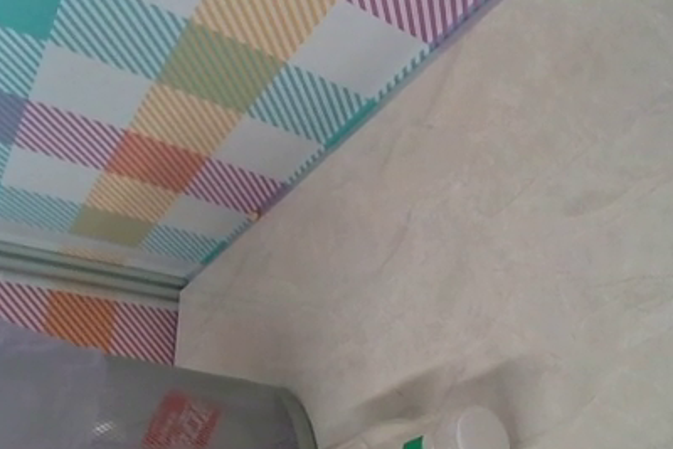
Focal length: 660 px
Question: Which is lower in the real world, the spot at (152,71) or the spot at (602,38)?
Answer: the spot at (602,38)

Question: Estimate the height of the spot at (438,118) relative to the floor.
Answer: around 0.0 centimetres

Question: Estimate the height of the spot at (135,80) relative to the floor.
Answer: around 17.9 centimetres

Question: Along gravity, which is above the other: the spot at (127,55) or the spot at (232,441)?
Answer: the spot at (127,55)

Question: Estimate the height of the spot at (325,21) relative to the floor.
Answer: around 7.5 centimetres

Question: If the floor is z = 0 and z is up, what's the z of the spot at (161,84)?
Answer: around 15.8 centimetres

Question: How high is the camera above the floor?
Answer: around 28.3 centimetres

